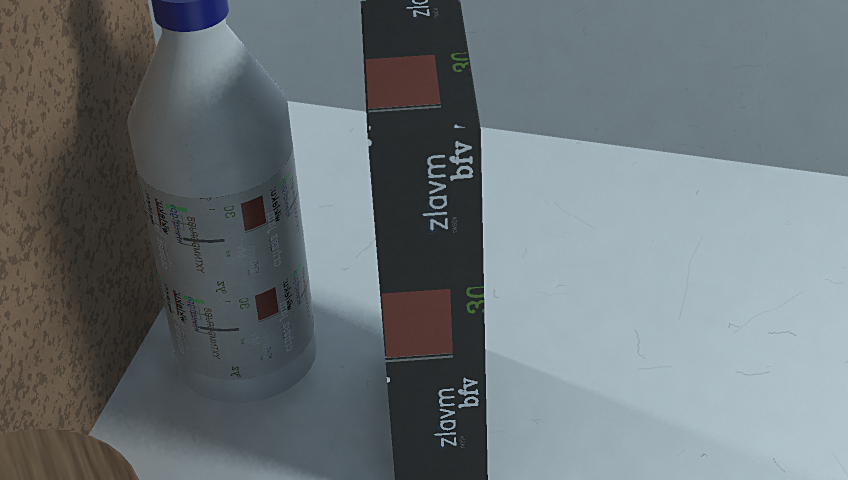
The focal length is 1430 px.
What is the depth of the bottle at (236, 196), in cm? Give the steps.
Real size ≈ 6.6 cm
Endpoints: (144, 208), (297, 189)
Size in pixels = √((297 − 144)² + (208 − 189)²) = 154 px
Depth = focal length × real size / size in pixels = 1430 × 6.6 / 154 = 61.3 cm
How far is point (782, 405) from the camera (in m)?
0.652
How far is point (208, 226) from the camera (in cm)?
60.2
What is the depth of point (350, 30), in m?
1.084
